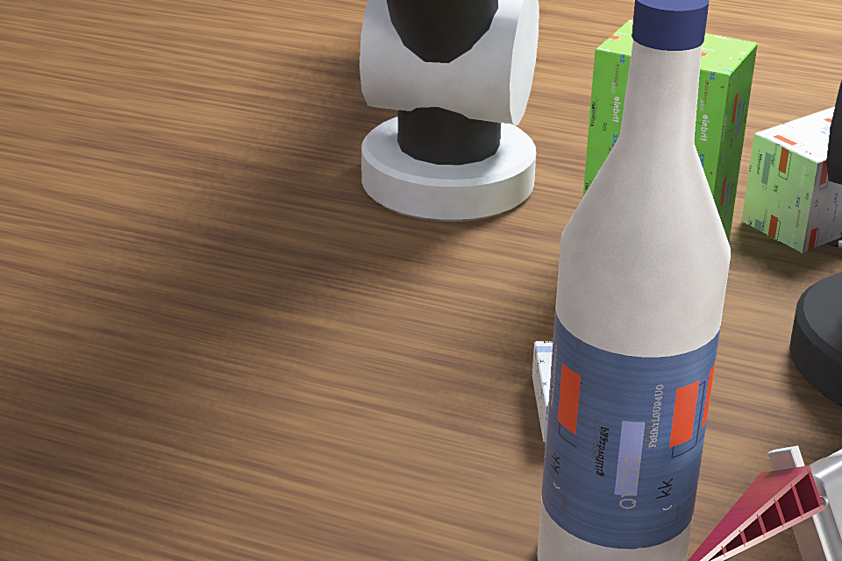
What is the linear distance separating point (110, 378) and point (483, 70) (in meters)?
0.338

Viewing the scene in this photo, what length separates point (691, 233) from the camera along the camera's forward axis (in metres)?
0.608

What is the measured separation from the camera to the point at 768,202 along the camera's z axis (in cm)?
103.1

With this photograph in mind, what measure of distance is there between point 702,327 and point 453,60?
1.394ft

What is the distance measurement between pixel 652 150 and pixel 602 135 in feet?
1.124

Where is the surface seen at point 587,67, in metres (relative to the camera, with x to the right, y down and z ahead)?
(0.154, -0.198, 1.320)

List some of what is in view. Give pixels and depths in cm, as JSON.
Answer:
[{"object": "bottle", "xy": [637, 318], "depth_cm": 61.6}]

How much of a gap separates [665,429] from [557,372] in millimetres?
56

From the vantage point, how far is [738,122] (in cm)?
93.4

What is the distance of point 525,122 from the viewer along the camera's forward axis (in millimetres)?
1211

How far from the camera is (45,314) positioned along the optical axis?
0.932 metres

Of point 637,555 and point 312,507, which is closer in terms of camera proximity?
point 637,555

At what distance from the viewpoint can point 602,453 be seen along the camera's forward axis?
656 millimetres

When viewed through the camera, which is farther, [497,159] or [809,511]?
[497,159]

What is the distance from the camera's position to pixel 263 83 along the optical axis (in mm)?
1275

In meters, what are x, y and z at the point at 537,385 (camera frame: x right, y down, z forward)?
(0.069, 0.063, 0.850)

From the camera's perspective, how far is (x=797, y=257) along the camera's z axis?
101.4cm

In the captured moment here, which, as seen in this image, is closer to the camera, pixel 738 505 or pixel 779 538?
pixel 738 505
